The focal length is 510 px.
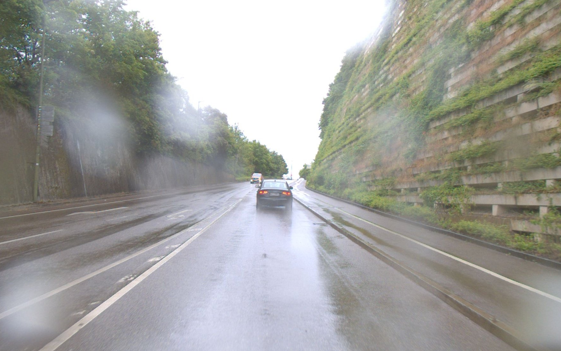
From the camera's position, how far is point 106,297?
649 cm

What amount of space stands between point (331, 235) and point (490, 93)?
22.2ft

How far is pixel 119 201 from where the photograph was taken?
25917mm

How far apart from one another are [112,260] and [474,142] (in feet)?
39.9

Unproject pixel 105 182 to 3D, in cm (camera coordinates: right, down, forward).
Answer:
(-960, 33, 2806)

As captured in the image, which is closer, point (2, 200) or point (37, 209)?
point (2, 200)

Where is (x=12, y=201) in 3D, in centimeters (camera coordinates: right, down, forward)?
(-998, 92, 1906)

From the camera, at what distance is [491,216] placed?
46.9 feet

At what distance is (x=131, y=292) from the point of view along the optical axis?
6832 mm

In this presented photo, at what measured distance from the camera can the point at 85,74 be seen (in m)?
29.3

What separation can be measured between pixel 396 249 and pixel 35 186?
16184 millimetres

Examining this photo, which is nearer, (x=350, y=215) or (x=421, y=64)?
(x=350, y=215)

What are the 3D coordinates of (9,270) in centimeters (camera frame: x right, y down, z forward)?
(-426, 143, 803)

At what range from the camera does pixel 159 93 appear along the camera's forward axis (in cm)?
3861

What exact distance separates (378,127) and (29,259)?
85.6 ft

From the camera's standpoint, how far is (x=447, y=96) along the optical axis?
21483 millimetres

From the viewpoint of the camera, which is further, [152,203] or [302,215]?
[152,203]

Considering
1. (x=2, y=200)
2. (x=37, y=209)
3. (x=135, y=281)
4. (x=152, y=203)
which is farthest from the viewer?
(x=152, y=203)

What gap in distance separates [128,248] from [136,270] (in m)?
2.64

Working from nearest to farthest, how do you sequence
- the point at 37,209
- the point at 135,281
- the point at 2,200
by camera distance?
the point at 135,281 → the point at 2,200 → the point at 37,209

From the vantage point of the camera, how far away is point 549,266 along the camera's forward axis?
8.95 meters

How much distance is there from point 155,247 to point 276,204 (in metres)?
13.3

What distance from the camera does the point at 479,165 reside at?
15949 millimetres
